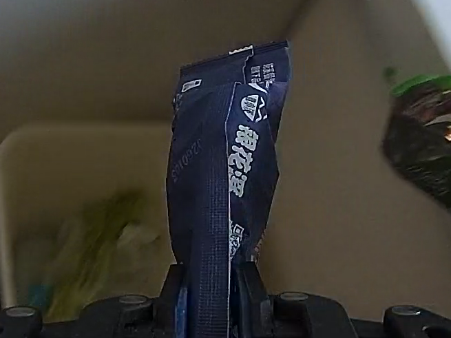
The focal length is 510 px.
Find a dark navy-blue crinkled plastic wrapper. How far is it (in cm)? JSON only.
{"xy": [228, 100], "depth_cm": 14.1}
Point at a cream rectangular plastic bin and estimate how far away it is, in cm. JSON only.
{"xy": [49, 169], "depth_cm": 48.1}
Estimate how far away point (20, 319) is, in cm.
8.4
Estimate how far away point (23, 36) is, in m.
0.363
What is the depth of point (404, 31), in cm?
27.6
